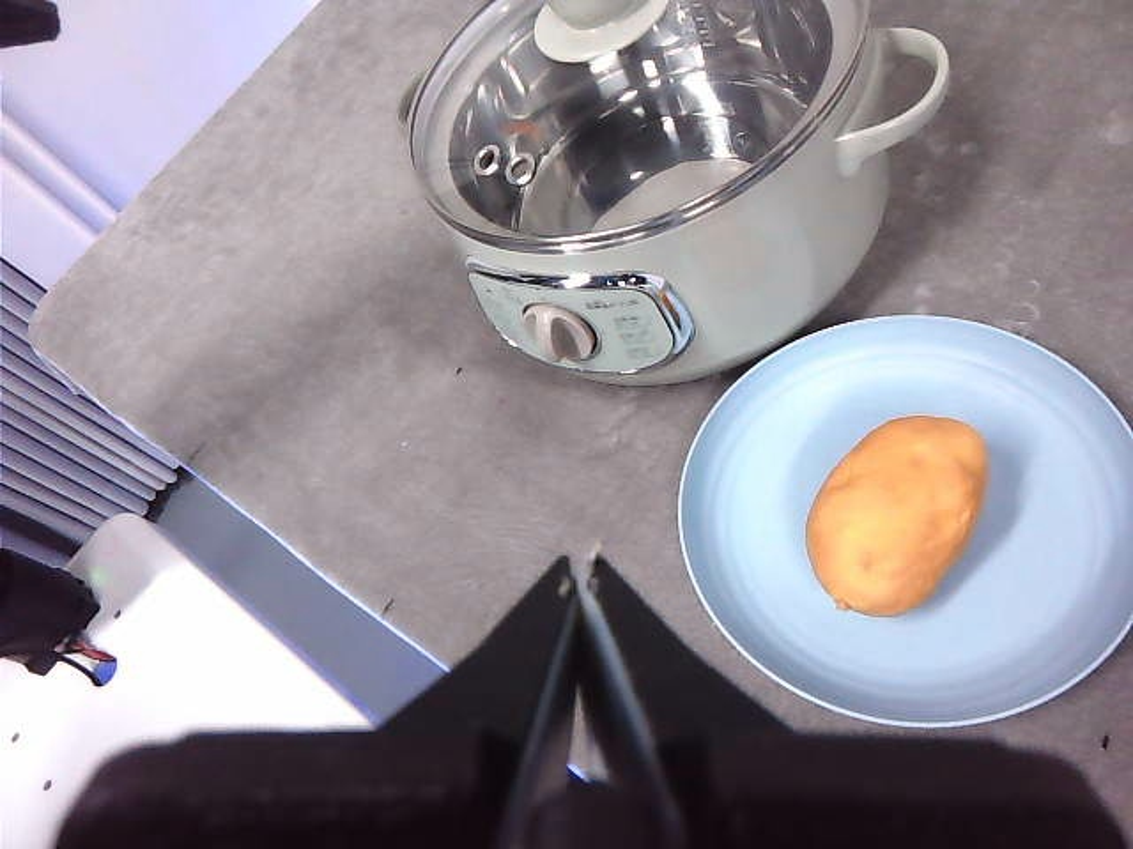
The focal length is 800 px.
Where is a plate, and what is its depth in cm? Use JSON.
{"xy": [763, 480], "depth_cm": 41.0}
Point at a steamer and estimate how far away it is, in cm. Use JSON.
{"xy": [744, 266], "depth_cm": 36.5}
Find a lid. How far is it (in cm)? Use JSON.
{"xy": [638, 105], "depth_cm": 48.6}
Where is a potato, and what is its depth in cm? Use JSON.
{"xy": [894, 515], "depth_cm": 32.4}
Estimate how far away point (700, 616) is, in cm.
39.4
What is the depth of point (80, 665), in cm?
49.8
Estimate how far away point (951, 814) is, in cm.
5.3
